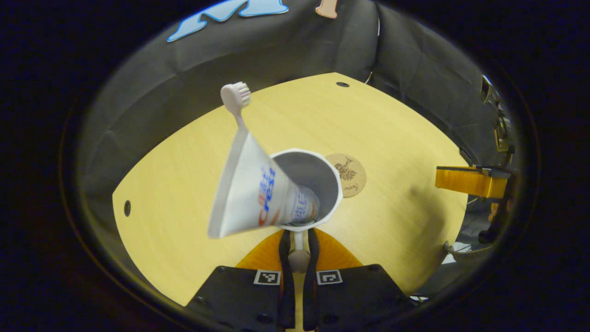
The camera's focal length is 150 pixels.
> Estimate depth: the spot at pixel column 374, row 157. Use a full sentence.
Looking through the camera, the spot at pixel column 374, row 157 is about 30.4 cm away.
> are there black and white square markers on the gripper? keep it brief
Yes, one on each side.
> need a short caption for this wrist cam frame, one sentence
A gripper at a cup holding a toothbrush and a Crest toothpaste tube, above a light wood table.
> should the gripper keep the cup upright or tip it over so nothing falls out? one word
Upright
